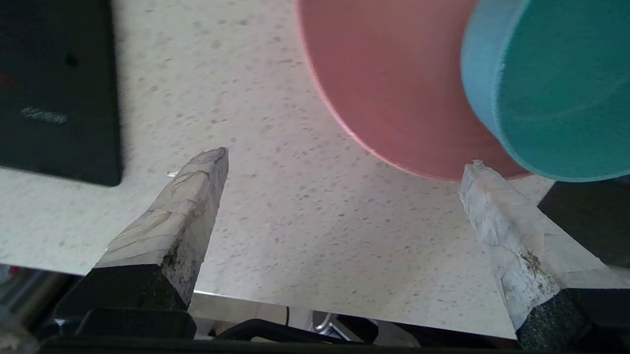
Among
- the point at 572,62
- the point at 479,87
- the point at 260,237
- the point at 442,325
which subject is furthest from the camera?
the point at 442,325

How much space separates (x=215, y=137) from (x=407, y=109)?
115 millimetres

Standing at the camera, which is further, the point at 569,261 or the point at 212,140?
the point at 212,140

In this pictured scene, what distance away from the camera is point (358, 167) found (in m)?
0.210

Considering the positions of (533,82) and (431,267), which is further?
(431,267)

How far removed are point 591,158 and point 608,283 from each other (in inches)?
4.46

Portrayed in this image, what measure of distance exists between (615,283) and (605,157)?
0.377 feet

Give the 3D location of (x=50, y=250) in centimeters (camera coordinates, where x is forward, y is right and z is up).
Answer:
(23.4, -19.6, -5.1)

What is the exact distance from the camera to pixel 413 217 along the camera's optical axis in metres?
0.233

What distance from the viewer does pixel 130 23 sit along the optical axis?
0.164m

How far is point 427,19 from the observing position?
0.161m

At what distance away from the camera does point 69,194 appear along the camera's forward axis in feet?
0.701

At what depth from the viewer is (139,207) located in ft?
0.723

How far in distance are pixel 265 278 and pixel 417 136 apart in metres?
0.160

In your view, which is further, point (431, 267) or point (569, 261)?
point (431, 267)

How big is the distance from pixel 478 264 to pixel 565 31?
17.8 cm

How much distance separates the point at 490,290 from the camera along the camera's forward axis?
279 millimetres

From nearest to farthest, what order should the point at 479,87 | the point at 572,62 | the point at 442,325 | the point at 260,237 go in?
the point at 479,87 → the point at 572,62 → the point at 260,237 → the point at 442,325

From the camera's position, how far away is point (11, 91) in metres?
0.176

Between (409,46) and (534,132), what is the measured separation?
8.4cm

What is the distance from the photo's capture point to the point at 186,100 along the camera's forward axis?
7.29 inches

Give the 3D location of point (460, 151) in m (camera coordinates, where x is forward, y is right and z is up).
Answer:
(0.183, 0.083, 0.017)

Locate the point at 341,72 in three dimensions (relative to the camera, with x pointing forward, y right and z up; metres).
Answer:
(0.160, 0.013, 0.055)
